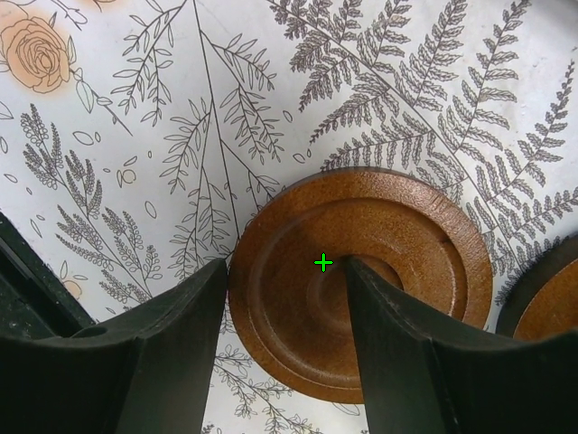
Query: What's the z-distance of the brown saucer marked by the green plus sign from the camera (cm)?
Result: about 15 centimetres
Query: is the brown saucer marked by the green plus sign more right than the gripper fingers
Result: yes
